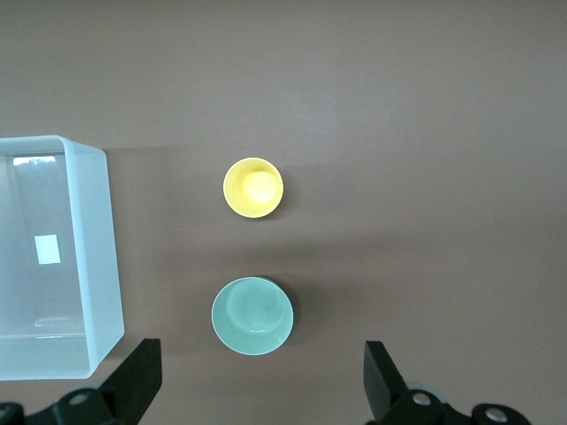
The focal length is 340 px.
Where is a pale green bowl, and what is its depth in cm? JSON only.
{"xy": [252, 312], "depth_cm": 54.7}
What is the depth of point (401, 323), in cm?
53.9
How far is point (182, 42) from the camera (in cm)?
50.1
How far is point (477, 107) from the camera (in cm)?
49.8
